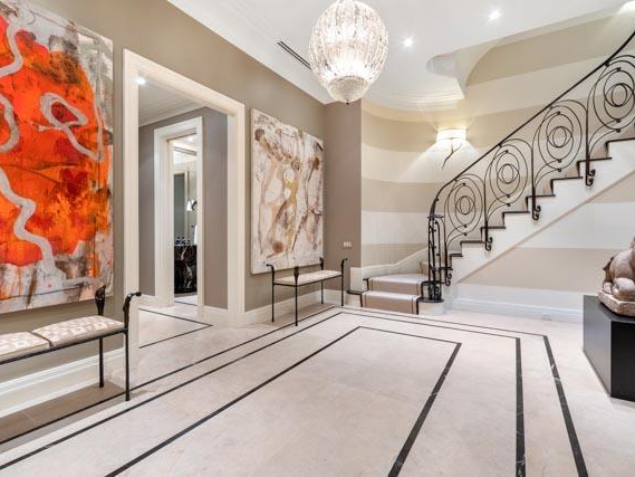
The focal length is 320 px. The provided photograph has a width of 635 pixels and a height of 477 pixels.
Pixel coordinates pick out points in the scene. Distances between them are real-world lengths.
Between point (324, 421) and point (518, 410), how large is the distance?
1304 mm

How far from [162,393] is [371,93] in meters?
5.20

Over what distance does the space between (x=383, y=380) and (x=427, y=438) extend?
2.42 ft

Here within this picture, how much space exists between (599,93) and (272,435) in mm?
6407

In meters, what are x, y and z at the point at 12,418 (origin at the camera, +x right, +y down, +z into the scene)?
(-1.94, 1.15, 2.02)

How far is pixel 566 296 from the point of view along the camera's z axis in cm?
425

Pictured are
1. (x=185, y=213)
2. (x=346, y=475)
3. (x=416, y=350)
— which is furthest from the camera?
(x=185, y=213)

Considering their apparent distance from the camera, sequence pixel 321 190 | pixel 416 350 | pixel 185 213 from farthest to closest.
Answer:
pixel 185 213, pixel 321 190, pixel 416 350

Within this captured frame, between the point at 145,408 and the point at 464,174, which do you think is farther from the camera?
the point at 464,174

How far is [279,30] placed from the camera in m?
3.84

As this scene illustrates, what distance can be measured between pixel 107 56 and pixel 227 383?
279 cm

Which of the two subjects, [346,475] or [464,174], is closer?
[346,475]

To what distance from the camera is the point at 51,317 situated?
2.30 meters

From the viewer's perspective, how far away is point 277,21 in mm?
3681

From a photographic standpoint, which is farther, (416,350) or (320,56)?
(416,350)

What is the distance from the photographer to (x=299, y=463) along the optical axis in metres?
1.62

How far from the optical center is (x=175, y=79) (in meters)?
3.09

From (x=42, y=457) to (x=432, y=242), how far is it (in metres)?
4.69

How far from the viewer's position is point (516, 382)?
251 cm

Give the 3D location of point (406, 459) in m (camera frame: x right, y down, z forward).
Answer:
(0.47, 1.15, 1.65)

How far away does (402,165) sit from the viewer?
20.0ft

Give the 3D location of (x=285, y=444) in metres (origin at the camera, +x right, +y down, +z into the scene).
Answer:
(-0.18, 1.15, 1.77)

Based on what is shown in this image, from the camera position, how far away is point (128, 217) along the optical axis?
272 centimetres
